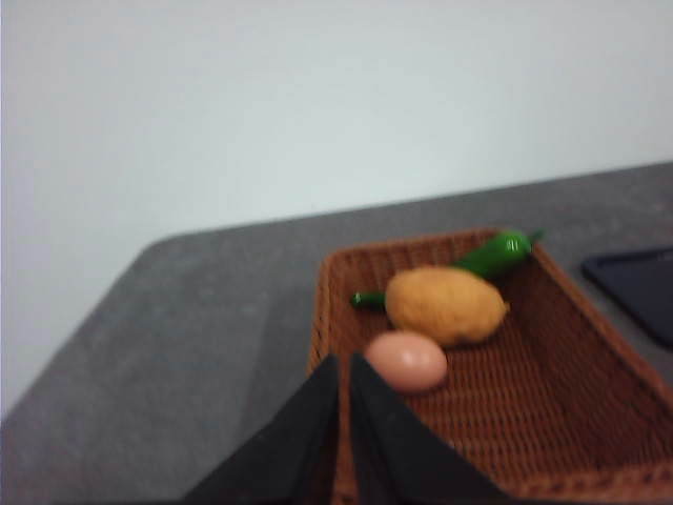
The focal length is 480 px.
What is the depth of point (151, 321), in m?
0.517
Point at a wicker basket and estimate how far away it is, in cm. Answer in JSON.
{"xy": [589, 379], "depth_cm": 30.4}
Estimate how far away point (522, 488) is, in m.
0.214
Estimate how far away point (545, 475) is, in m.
0.278
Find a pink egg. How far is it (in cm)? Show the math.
Position in the image: (405, 361)
Opposite edges: (382, 334), (435, 387)
Span in the image = sqrt((435 - 382)^2 + (387 - 334)^2) = 75 px
Actual span: about 5.1 cm
Depth = focal length * actual span / span in the image = 480 * 5.1 / 75 = 32.6 cm
